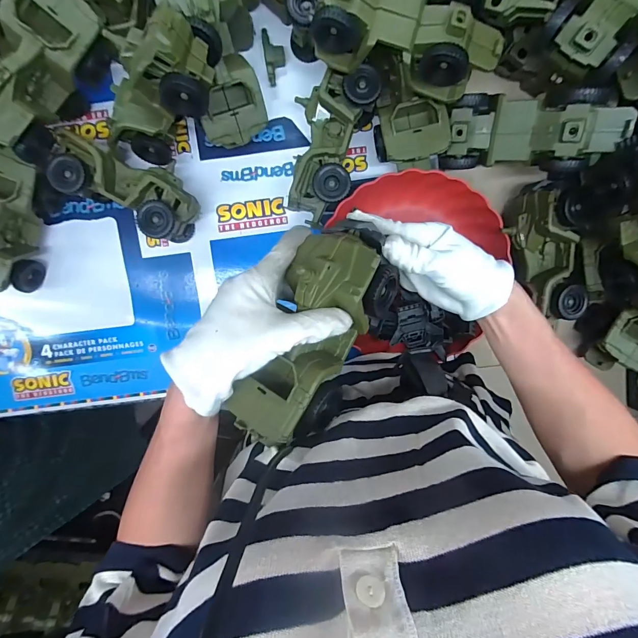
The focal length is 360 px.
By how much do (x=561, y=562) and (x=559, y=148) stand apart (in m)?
0.406

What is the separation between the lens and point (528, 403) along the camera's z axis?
33.7 centimetres

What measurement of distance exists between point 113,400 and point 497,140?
0.624m

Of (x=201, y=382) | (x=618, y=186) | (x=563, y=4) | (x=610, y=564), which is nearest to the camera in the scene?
(x=610, y=564)

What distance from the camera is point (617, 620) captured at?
0.468 feet

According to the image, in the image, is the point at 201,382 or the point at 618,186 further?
the point at 618,186

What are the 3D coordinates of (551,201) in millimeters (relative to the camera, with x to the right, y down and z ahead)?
(268, -135, 418)

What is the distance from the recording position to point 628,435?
299 mm

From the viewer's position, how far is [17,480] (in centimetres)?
59.4

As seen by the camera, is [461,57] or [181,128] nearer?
[461,57]

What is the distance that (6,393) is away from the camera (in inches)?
21.32

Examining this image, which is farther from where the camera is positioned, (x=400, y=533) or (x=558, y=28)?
(x=558, y=28)

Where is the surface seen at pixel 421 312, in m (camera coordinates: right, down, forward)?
(0.133, -0.008, 0.473)

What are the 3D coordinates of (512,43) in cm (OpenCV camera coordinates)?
(22.3, -31.7, 41.8)

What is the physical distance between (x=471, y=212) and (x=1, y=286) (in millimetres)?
608

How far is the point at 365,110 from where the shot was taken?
0.453 m

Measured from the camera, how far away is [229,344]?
0.270 meters

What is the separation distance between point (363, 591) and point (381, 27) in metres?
0.453

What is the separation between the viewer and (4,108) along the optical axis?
366 mm

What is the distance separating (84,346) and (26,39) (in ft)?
1.200

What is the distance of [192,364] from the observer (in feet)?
0.870

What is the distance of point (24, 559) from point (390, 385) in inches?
29.54

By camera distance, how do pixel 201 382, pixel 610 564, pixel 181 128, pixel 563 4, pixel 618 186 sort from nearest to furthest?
pixel 610 564 < pixel 201 382 < pixel 563 4 < pixel 618 186 < pixel 181 128
